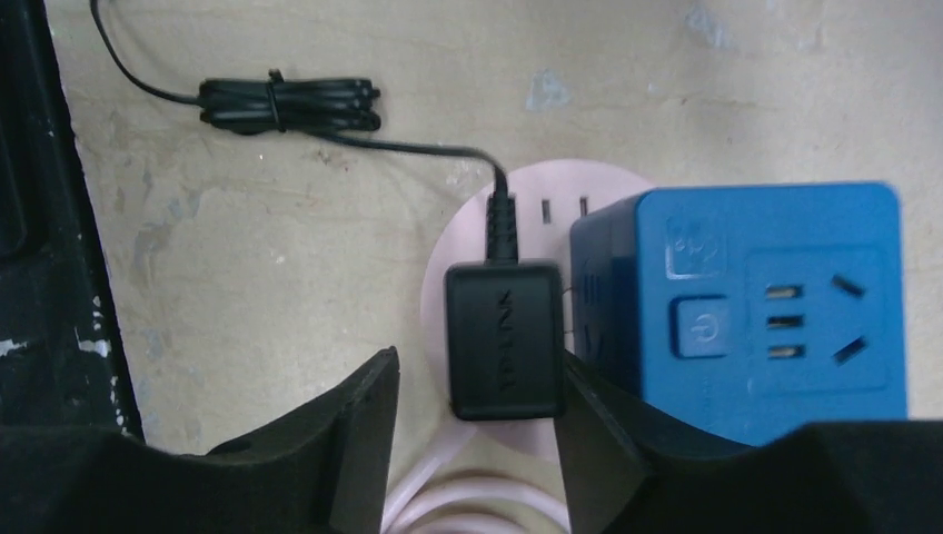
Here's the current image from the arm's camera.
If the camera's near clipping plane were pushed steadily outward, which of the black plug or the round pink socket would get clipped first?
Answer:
The black plug
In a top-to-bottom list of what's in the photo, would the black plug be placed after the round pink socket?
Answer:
Yes
